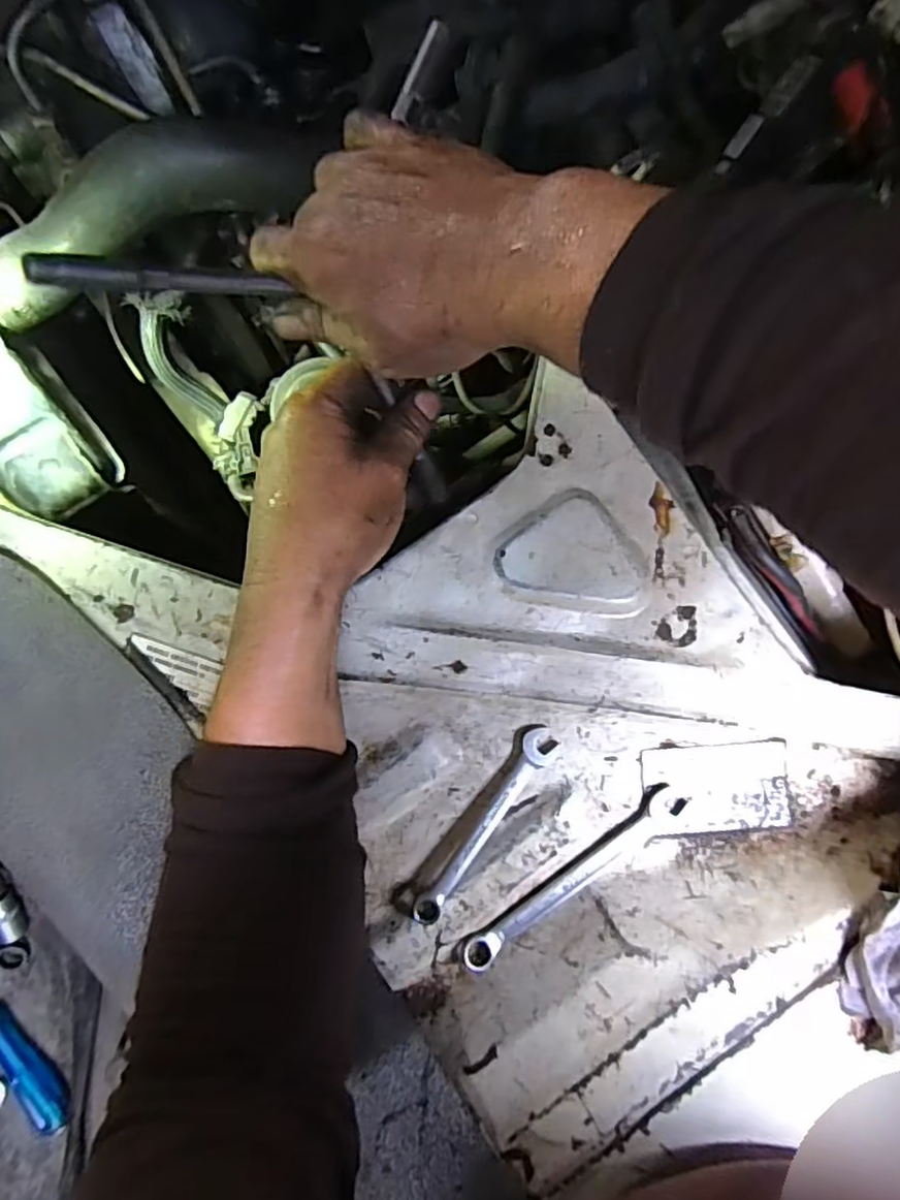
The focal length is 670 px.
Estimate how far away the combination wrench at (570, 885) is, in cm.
40.3
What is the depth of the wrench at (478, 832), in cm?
39.5
